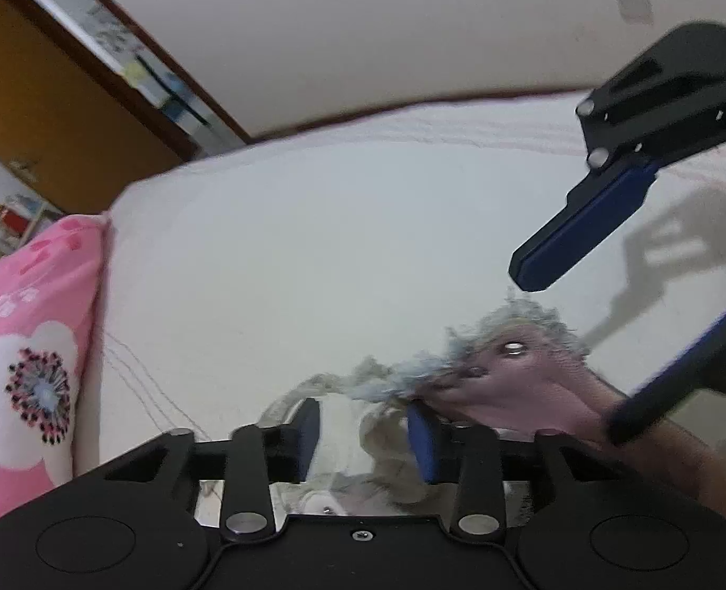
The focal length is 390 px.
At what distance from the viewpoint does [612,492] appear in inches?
2.29

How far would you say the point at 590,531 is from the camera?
49 mm

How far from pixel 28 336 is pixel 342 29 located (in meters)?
1.279

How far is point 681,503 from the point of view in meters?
0.050

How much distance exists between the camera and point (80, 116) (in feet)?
5.467

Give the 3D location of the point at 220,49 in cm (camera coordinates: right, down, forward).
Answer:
(-61.5, -106.3, 138.6)

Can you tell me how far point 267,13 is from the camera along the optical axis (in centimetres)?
115.0

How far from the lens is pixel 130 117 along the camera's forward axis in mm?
1984

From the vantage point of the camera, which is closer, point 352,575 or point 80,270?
point 352,575

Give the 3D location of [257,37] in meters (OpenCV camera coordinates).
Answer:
(-0.415, -1.017, 1.278)

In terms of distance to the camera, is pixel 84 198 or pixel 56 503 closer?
pixel 56 503

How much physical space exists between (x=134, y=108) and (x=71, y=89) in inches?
18.58

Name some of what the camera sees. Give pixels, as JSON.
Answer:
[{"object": "white quilted bedspread", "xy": [336, 266]}, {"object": "frayed pale-grey lace", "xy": [388, 435]}]

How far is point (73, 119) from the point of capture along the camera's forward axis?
1.625 m

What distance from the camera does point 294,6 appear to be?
108.9cm

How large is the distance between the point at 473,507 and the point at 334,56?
5.015 ft

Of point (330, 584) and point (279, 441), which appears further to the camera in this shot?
point (279, 441)

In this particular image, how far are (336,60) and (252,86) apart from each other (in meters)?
0.496
